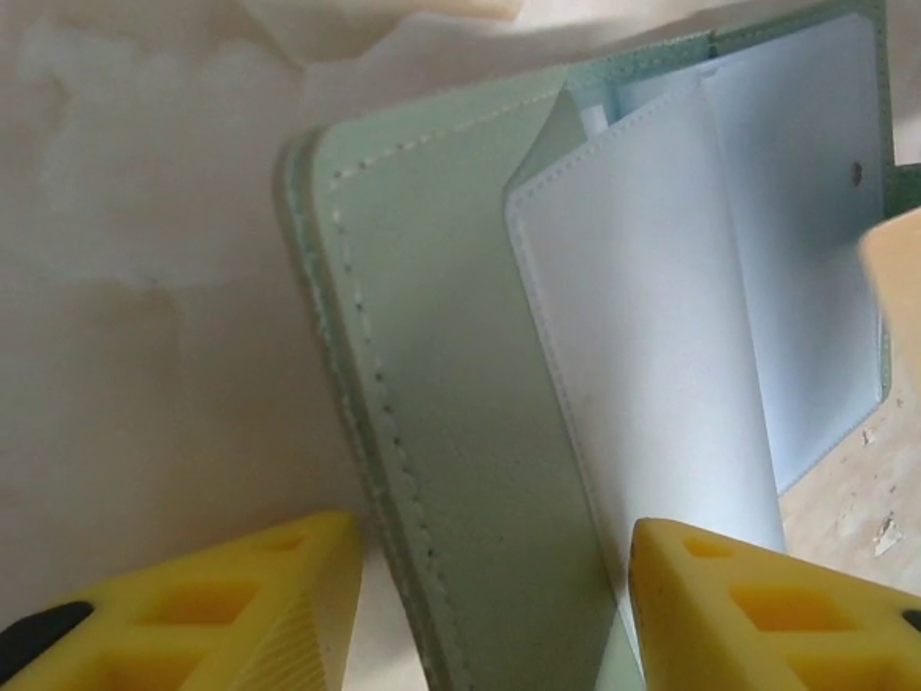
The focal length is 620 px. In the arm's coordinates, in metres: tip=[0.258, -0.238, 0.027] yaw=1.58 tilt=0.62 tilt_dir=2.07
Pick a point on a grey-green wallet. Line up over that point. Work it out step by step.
Grey-green wallet: at (597, 315)
Where the gripper would land: (496, 545)
Gap right in the image ≈ 0.012 m
Gap up in the image ≈ 0.035 m
Image right, in the arm's axes = (cos(yaw), sin(yaw)) = (cos(1.58), sin(1.58)) = (-0.009, 1.000)
Image up, in the arm's axes = (-sin(yaw), cos(yaw)) = (-1.000, -0.009)
Move = gap right × image right + gap up × image up = 0.012 × (-0.009, 1.000) + 0.035 × (-1.000, -0.009) = (-0.035, 0.012) m
Goal = tip + move = (0.258, -0.238) + (-0.035, 0.012) = (0.223, -0.226) m
Length of the move = √((-0.035)² + 0.012²) = 0.037 m
Already lined up (within 0.02 m)? 0.037 ≥ 0.02, so no
